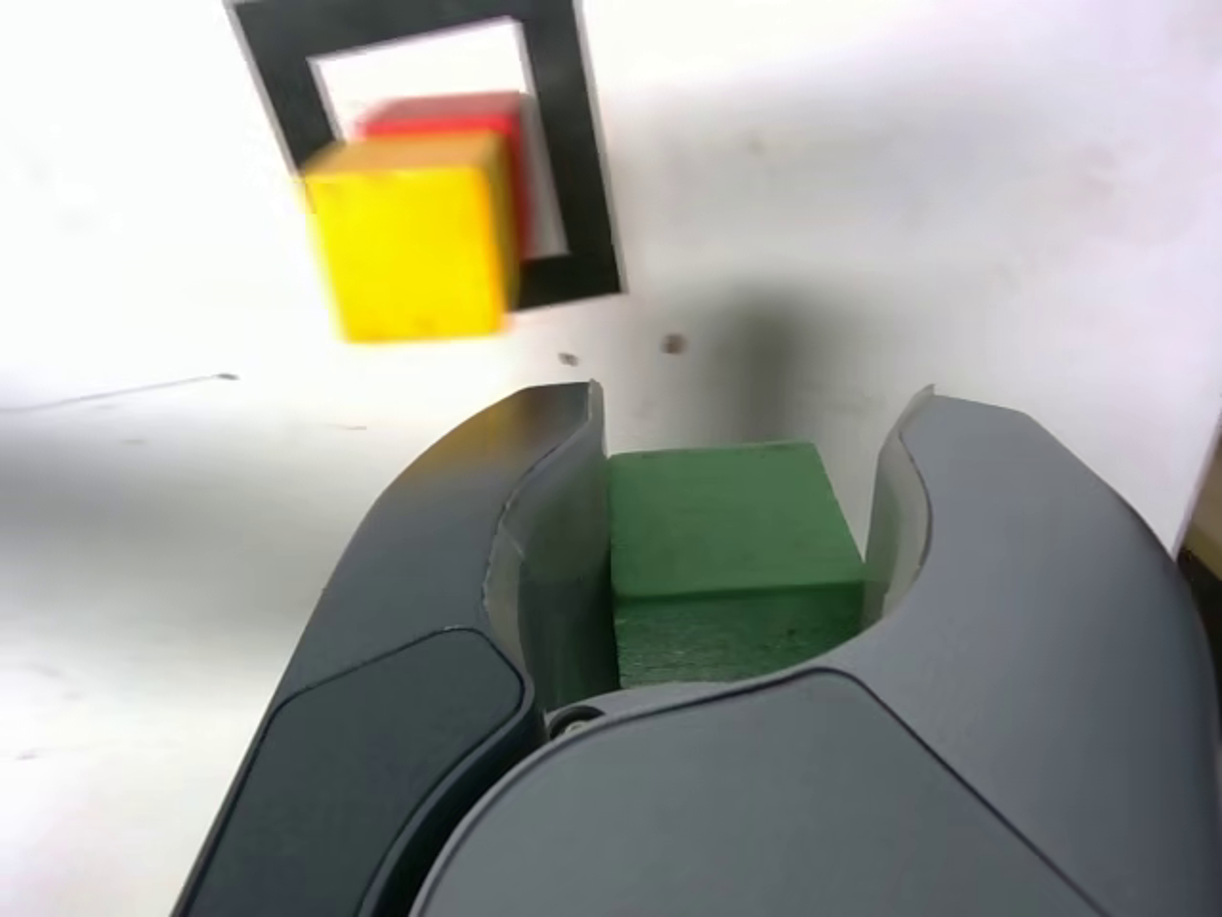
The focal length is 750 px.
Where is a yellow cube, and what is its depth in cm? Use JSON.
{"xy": [413, 211], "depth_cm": 16.5}
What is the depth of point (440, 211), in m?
0.165
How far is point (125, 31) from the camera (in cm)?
21.3
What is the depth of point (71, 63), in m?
0.217
